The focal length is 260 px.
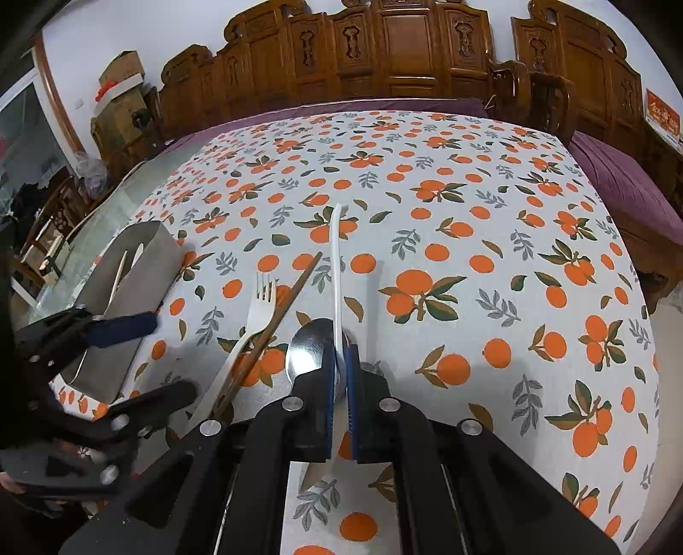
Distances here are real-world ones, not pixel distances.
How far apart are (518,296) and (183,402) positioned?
23.1 cm

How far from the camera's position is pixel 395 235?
227mm

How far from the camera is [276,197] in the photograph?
0.303 meters

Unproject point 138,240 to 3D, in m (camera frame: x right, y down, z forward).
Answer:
(-0.276, -0.065, 0.278)

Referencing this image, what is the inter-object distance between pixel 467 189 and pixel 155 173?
79.8cm

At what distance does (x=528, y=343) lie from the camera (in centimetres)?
14.5

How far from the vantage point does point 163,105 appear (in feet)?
4.129

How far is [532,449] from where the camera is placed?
10.4 cm

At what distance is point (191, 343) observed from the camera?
198mm

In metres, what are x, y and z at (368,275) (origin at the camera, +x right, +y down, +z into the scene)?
(0.022, -0.010, 0.206)

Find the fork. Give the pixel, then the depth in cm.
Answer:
(261,308), 20.6 cm

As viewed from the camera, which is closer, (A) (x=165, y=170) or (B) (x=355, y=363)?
(B) (x=355, y=363)

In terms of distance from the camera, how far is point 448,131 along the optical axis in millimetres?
354

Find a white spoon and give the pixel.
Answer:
[337, 256]

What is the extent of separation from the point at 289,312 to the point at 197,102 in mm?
1801

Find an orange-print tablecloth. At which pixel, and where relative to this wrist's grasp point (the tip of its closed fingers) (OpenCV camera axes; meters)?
(491, 256), offset (0.126, -0.063, 0.064)

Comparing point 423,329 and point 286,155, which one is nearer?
point 423,329

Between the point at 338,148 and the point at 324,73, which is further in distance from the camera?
the point at 324,73

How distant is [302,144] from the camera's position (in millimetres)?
401

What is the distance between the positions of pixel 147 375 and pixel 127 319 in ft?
0.271
